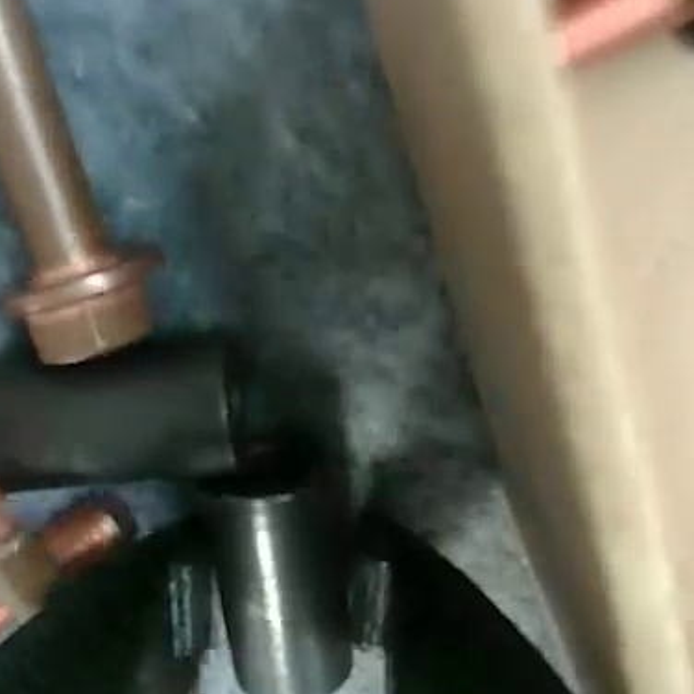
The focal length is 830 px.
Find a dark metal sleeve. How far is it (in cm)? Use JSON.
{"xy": [277, 530], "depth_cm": 10.1}
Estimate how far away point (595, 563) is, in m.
0.063
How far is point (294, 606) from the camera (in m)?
0.105
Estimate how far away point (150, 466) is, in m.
0.103
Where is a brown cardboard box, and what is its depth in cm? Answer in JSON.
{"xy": [639, 207], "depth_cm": 10.0}
